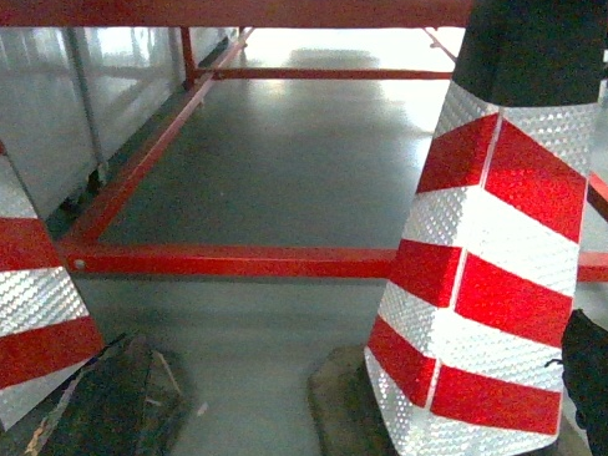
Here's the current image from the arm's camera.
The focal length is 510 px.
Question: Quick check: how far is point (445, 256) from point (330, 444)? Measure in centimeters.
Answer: 35.2

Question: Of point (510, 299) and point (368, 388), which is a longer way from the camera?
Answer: point (368, 388)

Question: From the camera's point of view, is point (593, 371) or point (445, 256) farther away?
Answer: point (445, 256)

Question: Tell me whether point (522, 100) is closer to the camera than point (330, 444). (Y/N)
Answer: Y

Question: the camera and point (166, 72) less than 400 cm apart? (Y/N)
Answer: Y

